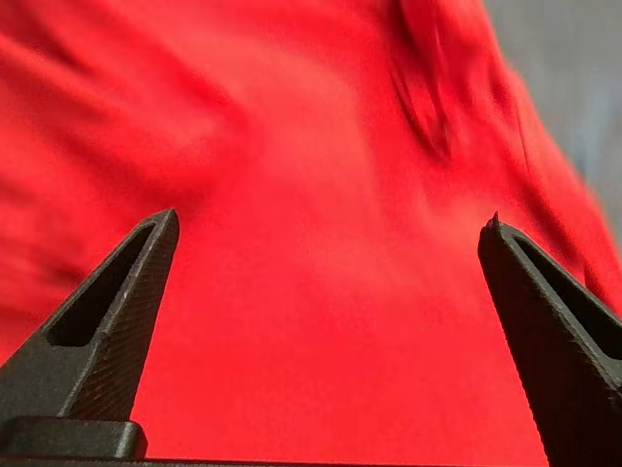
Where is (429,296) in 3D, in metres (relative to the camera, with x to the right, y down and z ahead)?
(0.065, 0.035, 0.235)

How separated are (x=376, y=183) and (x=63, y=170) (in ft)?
0.524

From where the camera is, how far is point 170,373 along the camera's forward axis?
0.544 feet

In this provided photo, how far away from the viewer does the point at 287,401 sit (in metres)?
0.186

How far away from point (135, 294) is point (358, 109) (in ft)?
0.684

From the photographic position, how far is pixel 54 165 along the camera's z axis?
17.2cm

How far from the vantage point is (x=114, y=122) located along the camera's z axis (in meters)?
0.193

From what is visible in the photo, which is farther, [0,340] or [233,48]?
[233,48]

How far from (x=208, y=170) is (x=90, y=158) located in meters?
0.054

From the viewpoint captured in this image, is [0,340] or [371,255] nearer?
[0,340]

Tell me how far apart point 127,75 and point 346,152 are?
12.3 centimetres

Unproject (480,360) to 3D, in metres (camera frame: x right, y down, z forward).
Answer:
(0.093, 0.070, 0.235)

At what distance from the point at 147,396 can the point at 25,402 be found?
0.354 ft

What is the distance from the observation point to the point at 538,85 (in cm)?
37.1

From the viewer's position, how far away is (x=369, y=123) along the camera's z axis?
26.3 centimetres

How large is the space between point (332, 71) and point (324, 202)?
0.088 metres

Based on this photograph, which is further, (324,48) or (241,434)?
(324,48)

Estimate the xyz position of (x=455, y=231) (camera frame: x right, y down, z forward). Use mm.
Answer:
(86, -1, 257)

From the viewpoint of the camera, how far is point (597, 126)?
38.8 centimetres

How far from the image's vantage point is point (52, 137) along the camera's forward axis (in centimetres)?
17.5

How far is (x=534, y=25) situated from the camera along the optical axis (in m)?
0.391
